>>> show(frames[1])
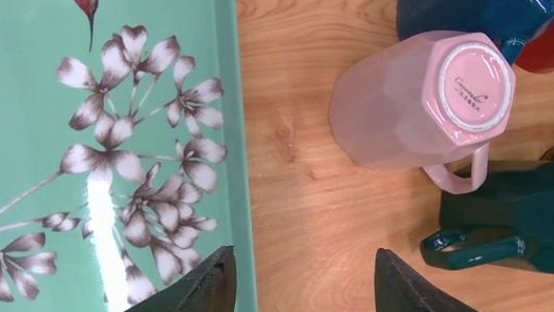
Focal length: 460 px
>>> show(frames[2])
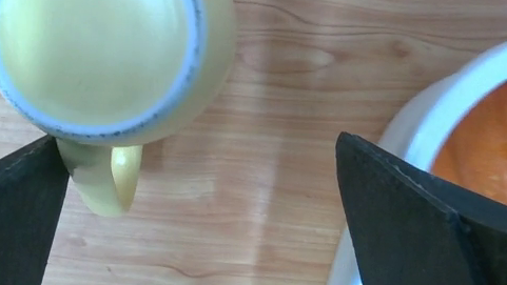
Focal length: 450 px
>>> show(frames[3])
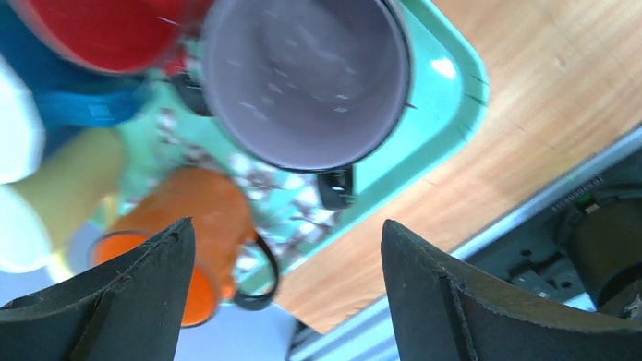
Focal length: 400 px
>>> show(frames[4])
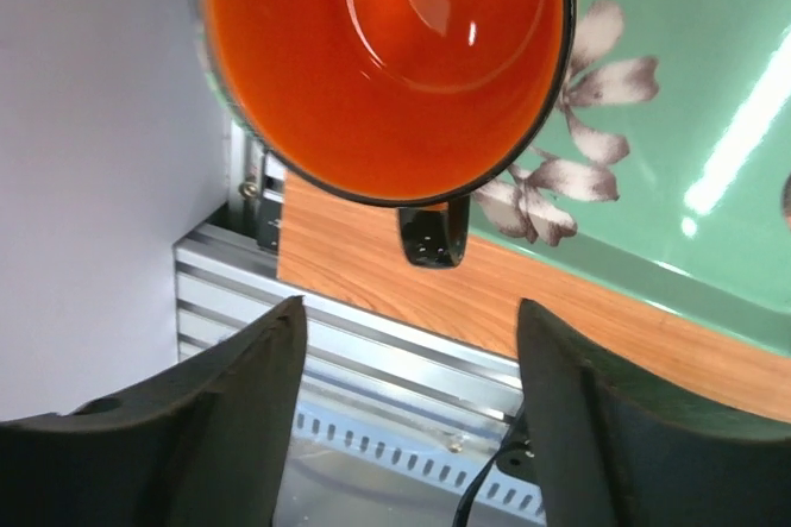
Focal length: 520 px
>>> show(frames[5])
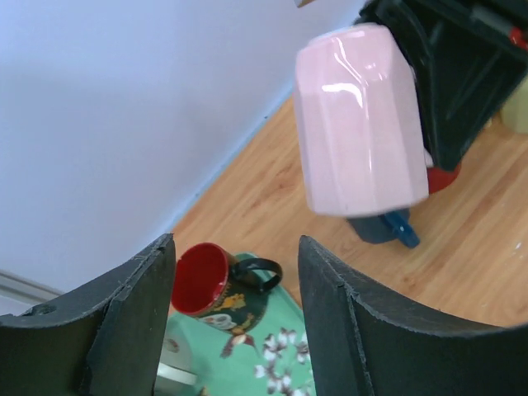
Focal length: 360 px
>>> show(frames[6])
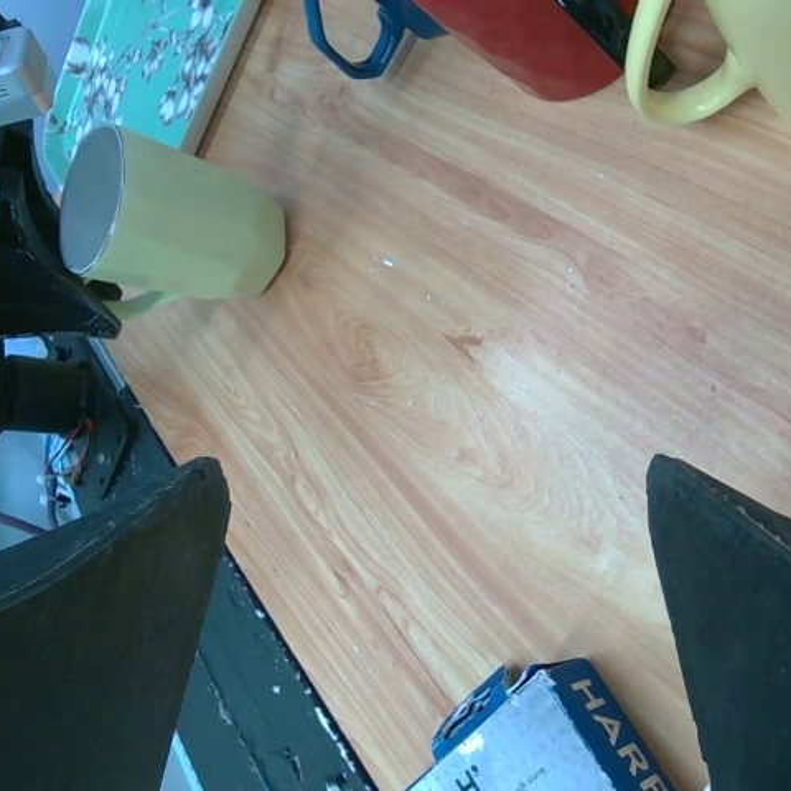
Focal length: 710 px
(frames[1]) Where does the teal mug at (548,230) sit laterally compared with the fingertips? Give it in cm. Should be 14.8cm to the right.
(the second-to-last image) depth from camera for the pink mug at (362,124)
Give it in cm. Looks like 21.3cm.
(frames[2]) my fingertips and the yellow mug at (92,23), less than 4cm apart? no
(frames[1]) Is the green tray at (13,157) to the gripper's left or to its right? The green tray at (13,157)? left.
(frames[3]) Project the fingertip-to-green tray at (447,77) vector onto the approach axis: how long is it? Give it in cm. Around 11.3cm forward.
